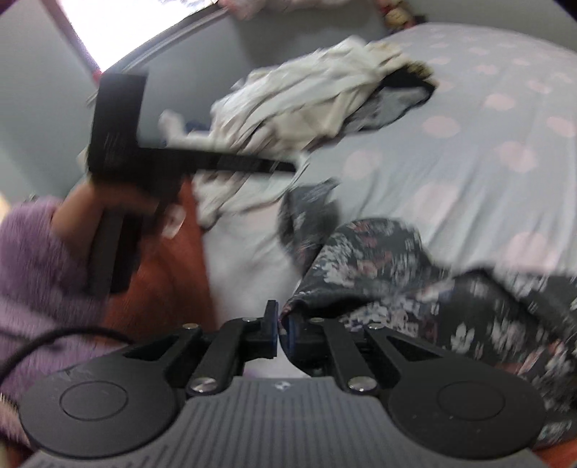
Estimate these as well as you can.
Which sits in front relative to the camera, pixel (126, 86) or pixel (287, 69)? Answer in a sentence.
Of pixel (126, 86) and pixel (287, 69), the lower depth value goes to pixel (126, 86).
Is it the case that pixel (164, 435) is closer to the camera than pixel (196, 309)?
Yes
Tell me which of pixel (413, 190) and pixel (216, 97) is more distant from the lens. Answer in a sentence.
Of pixel (413, 190) and pixel (216, 97), the one sitting further away is pixel (216, 97).
